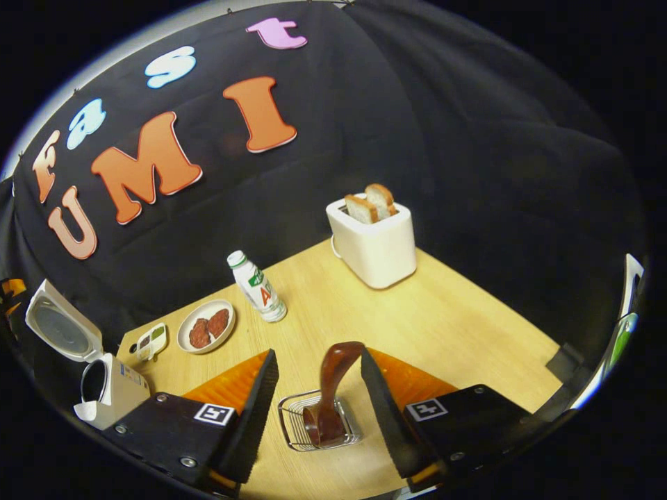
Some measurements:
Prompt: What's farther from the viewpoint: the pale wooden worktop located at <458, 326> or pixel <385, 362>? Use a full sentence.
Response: Of the two, the pale wooden worktop located at <458, 326> and pixel <385, 362>, the farther is the pale wooden worktop located at <458, 326>.

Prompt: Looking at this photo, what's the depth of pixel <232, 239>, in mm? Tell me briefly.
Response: The z-distance from the camera to pixel <232, 239> is 700 millimetres.

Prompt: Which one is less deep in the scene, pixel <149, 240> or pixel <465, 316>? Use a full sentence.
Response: Comparing pixel <149, 240> with pixel <465, 316>, the nearer to the camera is pixel <465, 316>.

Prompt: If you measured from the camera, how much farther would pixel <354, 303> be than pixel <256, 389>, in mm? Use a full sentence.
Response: The front-to-back separation from pixel <256, 389> back to pixel <354, 303> is 369 millimetres.

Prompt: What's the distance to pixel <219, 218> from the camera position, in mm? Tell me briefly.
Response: The depth of pixel <219, 218> is 651 millimetres.

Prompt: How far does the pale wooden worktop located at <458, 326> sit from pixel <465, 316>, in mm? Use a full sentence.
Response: The distance separating pixel <465, 316> and the pale wooden worktop located at <458, 326> is roughly 28 millimetres.

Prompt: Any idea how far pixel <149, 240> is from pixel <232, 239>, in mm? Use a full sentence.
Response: Measured point to point, pixel <149, 240> and pixel <232, 239> are 320 millimetres apart.

